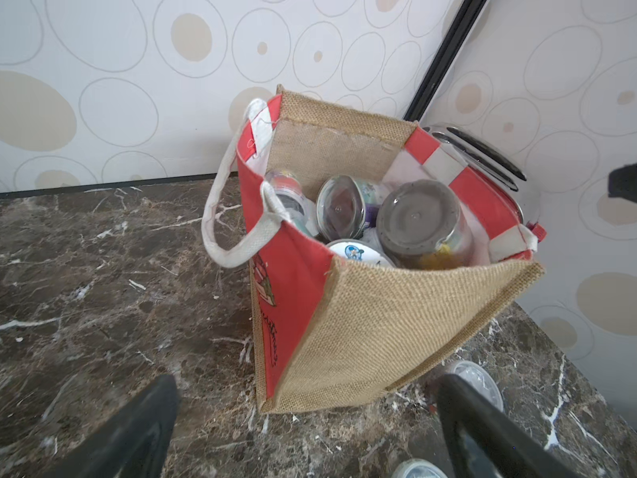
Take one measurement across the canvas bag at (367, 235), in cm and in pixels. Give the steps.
Physical size ≈ 31.0 cm
Edges: (323, 102), (415, 377)
Apparent size = √((415 − 323)² + (377 − 102)²) = 290 px
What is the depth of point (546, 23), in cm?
47.6
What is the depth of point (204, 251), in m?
0.42
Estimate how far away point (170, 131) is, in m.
0.48
